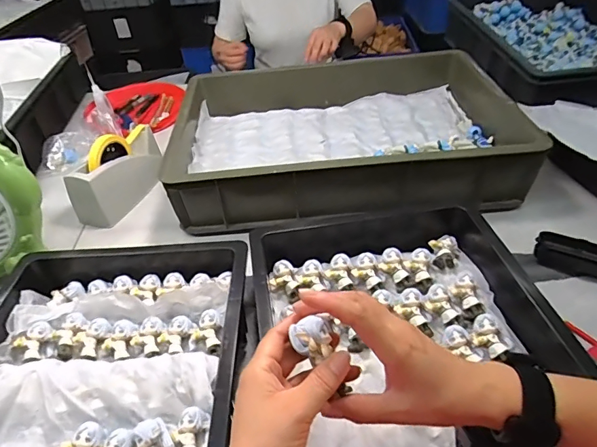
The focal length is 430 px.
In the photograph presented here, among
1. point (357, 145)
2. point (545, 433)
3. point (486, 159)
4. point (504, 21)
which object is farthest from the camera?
point (504, 21)

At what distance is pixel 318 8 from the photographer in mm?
1156

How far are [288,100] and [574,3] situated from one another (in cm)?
58.6

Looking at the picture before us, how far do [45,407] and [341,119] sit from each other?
27.19 inches

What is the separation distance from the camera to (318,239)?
0.62 metres

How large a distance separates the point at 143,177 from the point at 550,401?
2.288 feet

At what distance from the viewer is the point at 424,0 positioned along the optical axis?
1732 millimetres

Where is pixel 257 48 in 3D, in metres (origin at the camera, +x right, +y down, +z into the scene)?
(-0.119, -0.509, 1.261)

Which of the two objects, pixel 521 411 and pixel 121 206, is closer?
pixel 521 411

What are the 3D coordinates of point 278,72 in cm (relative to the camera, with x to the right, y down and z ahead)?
(-4.4, -32.4, 93.2)

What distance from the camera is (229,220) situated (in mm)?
700

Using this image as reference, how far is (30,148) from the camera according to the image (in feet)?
2.80

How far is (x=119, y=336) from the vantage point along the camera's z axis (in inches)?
19.96

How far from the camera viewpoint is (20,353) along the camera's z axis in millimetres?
501

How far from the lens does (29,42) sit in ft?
3.43

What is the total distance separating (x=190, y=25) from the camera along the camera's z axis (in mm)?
1981

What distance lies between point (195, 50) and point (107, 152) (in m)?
1.47

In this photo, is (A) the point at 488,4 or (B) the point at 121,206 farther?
(A) the point at 488,4

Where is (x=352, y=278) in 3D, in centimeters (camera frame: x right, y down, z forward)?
(7.0, 7.3, 57.1)

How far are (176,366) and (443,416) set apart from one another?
0.28 metres

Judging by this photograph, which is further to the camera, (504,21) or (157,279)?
(504,21)

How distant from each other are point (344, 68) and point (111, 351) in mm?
711

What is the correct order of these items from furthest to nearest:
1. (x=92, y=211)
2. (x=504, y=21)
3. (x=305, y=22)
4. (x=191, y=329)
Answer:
1. (x=305, y=22)
2. (x=504, y=21)
3. (x=92, y=211)
4. (x=191, y=329)
